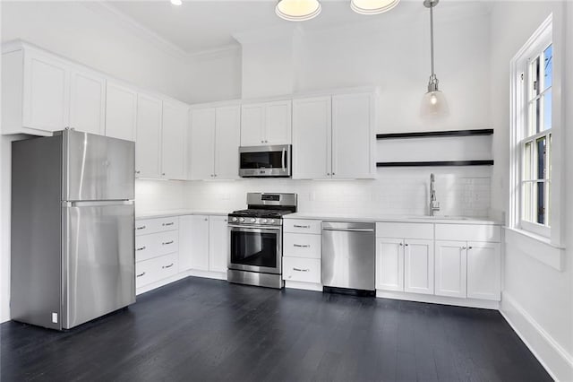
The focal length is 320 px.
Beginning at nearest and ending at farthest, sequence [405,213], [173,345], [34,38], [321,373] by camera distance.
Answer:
[321,373], [173,345], [34,38], [405,213]

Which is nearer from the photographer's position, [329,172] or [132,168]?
[132,168]

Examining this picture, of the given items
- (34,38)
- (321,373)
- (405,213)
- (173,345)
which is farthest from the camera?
(405,213)

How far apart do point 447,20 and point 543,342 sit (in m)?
3.59

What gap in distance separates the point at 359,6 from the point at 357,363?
274cm

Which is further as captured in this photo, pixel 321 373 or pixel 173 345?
pixel 173 345

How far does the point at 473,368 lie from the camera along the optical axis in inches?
86.0

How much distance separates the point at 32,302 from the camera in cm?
284

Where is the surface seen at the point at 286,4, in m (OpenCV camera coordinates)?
(0.00, -1.55, 2.68)

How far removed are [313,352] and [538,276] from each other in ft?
5.78

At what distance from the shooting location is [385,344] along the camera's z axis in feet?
8.25

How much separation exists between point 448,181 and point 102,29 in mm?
4606

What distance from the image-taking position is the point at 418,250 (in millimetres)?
3484

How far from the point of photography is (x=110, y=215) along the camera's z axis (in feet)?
10.1

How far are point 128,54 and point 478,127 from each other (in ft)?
14.9

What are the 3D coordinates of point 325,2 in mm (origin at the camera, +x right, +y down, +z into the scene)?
(463, -2239, 3824)

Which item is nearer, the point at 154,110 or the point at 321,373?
the point at 321,373

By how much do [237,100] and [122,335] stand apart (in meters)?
3.19

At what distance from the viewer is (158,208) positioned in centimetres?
471

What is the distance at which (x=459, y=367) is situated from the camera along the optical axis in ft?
7.24

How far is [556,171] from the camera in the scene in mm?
2084

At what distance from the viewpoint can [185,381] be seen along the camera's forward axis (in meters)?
2.02

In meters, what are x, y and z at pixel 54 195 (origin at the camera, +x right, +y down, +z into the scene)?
(-1.99, 0.04, 2.76)
